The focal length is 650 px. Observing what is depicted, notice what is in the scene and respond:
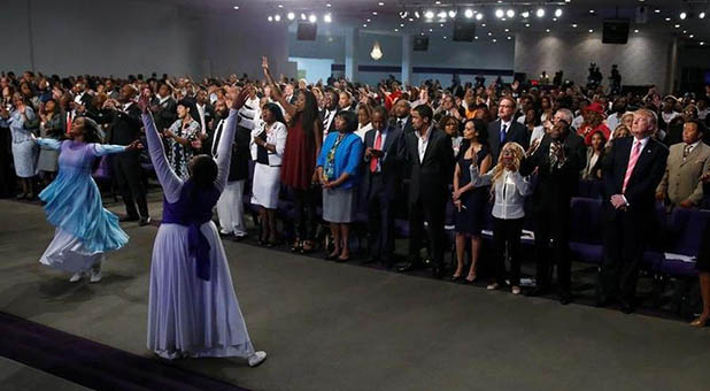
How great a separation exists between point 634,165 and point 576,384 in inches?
84.3

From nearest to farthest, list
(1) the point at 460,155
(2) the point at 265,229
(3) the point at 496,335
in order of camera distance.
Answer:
(3) the point at 496,335
(1) the point at 460,155
(2) the point at 265,229

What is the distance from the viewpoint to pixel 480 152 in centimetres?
620

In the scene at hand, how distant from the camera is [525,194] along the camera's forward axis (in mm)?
5910

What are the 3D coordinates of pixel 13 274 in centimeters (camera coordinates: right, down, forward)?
(-345, 79, 653)

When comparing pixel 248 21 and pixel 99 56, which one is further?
pixel 248 21

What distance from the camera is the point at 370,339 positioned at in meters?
4.96

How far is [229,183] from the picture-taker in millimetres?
7773

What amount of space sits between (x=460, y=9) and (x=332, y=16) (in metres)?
6.68

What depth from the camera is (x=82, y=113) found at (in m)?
10.0

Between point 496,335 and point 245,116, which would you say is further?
point 245,116

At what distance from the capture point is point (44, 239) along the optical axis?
7.86 meters

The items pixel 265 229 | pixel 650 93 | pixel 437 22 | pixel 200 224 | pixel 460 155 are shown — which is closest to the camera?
pixel 200 224

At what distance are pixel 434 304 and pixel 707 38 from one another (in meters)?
30.0

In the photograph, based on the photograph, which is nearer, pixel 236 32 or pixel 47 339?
pixel 47 339

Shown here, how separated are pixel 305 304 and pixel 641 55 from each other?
2662 cm

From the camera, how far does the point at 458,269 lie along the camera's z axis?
21.3 ft

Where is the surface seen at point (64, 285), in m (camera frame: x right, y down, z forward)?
(-2.78, 0.86, 6.20)

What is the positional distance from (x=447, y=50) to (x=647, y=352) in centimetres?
3829

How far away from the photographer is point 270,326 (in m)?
5.23

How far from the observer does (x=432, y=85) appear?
16516 millimetres

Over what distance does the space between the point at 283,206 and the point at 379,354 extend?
3.34 metres

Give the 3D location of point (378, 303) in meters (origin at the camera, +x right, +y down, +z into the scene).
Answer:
(0.21, 0.96, 5.80)
